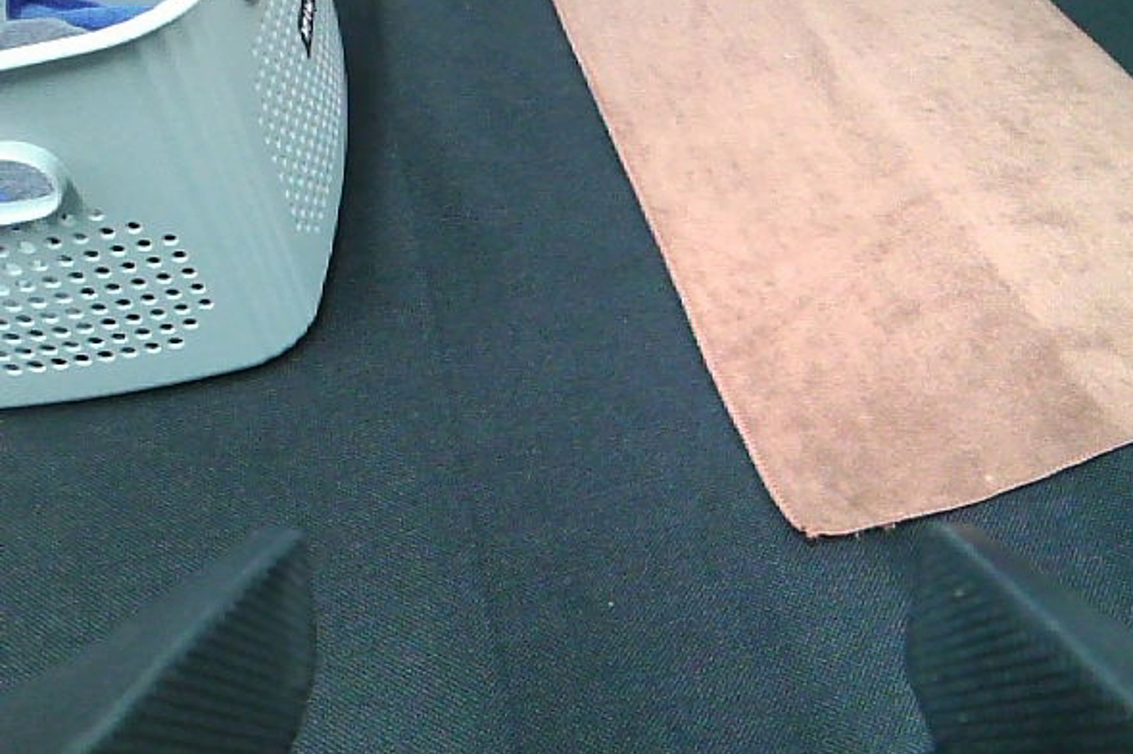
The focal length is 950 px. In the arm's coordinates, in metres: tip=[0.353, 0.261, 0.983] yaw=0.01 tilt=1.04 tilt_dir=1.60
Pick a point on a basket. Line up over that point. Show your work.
Basket: pixel (181, 129)
Going straight down, the gripper lands: below the image
Offset right in the image ≈ -0.155 m
Offset up in the image ≈ 0.226 m
Image right, in the arm's axes = (cos(yaw), sin(yaw)) = (cos(0.01), sin(0.01)) = (1.000, 0.010)
Image up, in the arm's axes = (-sin(yaw), cos(yaw)) = (-0.010, 1.000)
Move = offset right × image right + offset up × image up = -0.155 × (1.000, 0.010) + 0.226 × (-0.010, 1.000) = (-0.157, 0.224) m
Goal = tip + move = (0.353, 0.261) + (-0.157, 0.224) = (0.196, 0.485) m
Distance to move = √((-0.157)² + 0.224²) = 0.274 m
Lined up before the move (within 0.02 m)? 0.274 ≥ 0.02, so no
